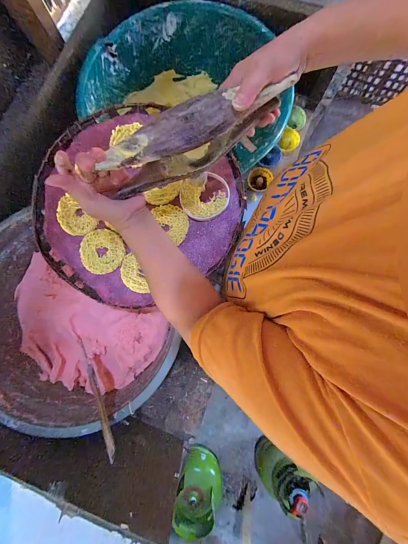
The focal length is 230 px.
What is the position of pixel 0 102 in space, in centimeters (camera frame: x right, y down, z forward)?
(-47.1, -39.3, 50.5)

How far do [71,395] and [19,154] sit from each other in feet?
1.972

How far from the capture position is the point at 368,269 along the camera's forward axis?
16.5cm

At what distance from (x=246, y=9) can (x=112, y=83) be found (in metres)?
0.330

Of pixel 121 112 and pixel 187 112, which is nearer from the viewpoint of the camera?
pixel 187 112

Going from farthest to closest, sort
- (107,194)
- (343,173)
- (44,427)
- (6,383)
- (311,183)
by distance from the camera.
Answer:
(6,383) → (44,427) → (107,194) → (311,183) → (343,173)

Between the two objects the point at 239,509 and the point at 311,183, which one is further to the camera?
the point at 239,509

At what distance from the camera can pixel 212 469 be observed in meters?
1.087

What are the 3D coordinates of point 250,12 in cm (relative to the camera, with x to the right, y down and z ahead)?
(9.5, -54.2, 46.6)

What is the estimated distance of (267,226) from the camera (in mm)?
285

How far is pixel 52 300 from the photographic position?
1.620ft

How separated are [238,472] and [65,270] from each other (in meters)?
1.415

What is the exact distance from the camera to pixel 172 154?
268 millimetres

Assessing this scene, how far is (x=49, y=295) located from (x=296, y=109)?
2.433 ft

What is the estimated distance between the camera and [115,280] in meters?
0.409

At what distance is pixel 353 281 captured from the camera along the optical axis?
0.549ft

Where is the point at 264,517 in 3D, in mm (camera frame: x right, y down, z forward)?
(319, 1302, 1244)

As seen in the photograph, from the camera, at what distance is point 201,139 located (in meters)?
0.264

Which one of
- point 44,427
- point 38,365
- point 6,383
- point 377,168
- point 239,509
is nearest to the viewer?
point 377,168

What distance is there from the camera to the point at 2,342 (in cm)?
45.9

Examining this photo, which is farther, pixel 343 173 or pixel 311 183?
pixel 311 183

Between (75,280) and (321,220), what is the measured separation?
39.7cm

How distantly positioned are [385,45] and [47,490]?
0.704 m
